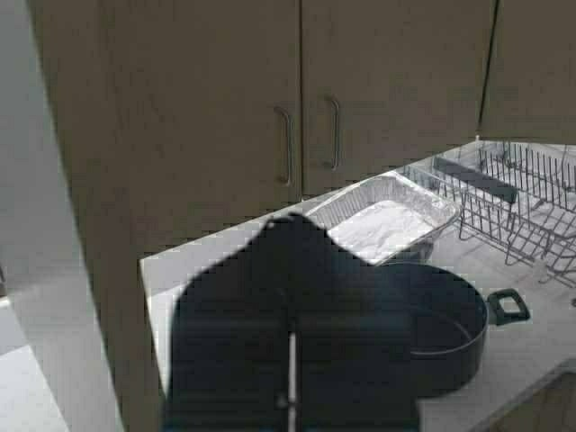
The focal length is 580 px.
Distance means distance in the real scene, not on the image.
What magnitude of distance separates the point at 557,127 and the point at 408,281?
0.386 meters

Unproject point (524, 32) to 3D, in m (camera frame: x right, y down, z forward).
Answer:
(0.325, -0.261, 0.885)

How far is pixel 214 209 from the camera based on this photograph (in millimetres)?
725

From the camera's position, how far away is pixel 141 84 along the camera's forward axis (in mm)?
611

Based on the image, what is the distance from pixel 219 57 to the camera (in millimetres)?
644

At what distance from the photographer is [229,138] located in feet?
2.282

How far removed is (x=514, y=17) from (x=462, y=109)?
0.513 ft

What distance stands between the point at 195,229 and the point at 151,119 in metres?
0.155

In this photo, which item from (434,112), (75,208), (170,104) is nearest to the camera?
(75,208)

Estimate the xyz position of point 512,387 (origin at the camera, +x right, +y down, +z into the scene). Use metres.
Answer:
(0.328, 0.305, 0.947)

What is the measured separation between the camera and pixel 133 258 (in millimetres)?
204

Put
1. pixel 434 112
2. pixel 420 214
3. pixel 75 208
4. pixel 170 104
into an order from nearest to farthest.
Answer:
1. pixel 75 208
2. pixel 170 104
3. pixel 434 112
4. pixel 420 214

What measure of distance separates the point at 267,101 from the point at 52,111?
54.6 cm

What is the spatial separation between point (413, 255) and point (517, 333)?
9.41 inches

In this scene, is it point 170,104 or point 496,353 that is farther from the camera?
point 496,353

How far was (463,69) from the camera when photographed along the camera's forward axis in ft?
2.892

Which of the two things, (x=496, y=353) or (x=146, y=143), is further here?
(x=496, y=353)

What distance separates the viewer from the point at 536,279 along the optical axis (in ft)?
3.831

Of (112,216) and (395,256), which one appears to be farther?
(395,256)

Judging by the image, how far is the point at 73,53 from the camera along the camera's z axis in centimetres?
16.3

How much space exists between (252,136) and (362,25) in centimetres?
20.0

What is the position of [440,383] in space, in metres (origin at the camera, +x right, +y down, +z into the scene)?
(0.204, 0.290, 0.920)

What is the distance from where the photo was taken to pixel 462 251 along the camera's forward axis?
1258mm
